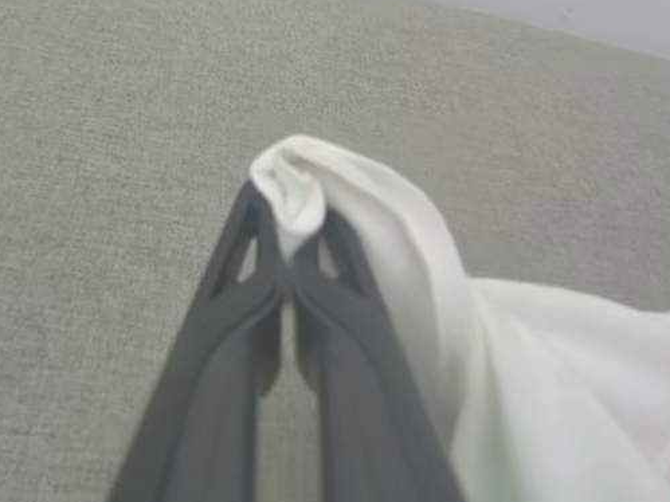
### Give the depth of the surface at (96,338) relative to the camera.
Around 0.189 metres.

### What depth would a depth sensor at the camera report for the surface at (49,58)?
Around 0.256 metres.

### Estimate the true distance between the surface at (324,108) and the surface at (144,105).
Around 0.076 metres.

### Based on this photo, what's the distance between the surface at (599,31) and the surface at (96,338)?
Around 0.554 metres.

